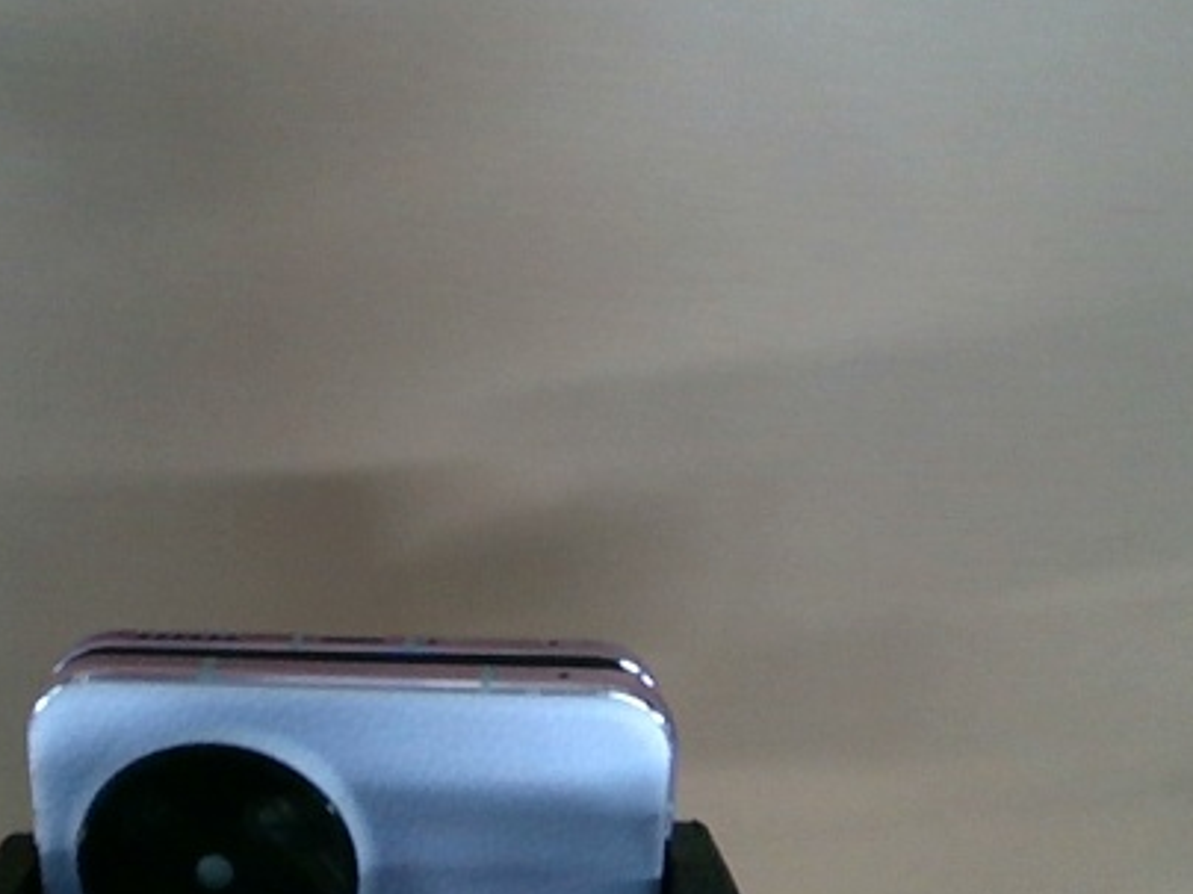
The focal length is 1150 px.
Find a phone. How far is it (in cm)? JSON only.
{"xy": [349, 865], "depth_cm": 12.7}
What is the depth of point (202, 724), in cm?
12.6
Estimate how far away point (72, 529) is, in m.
0.216
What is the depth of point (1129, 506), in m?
0.213
